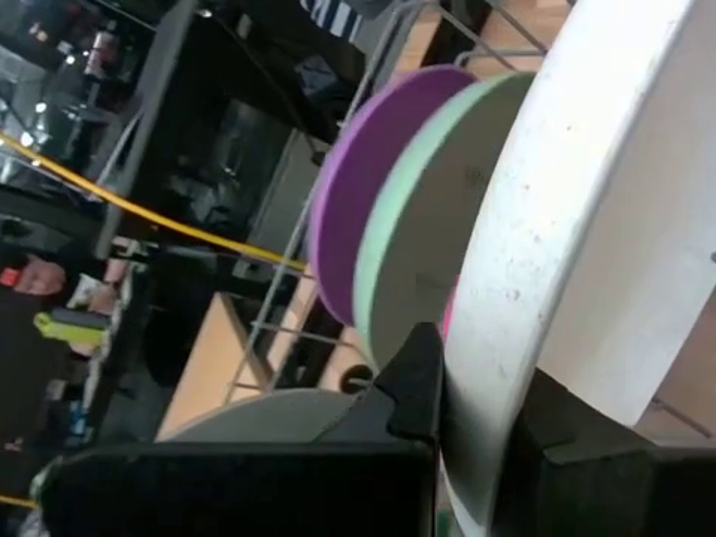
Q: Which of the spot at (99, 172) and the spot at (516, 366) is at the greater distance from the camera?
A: the spot at (99, 172)
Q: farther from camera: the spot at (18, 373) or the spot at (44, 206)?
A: the spot at (18, 373)
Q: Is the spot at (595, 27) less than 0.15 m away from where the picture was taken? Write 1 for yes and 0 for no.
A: 1
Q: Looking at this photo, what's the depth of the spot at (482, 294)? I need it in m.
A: 0.07 m
